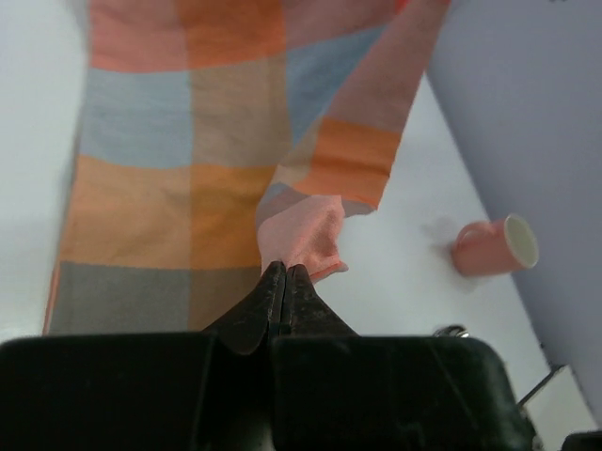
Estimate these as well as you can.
Can you see a pink cup? -> Yes
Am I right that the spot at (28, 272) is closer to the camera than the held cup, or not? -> No held cup in view, so I can't say.
Please report the distance between the lens and the spot at (36, 176). -> Roughly 30.4 centimetres.
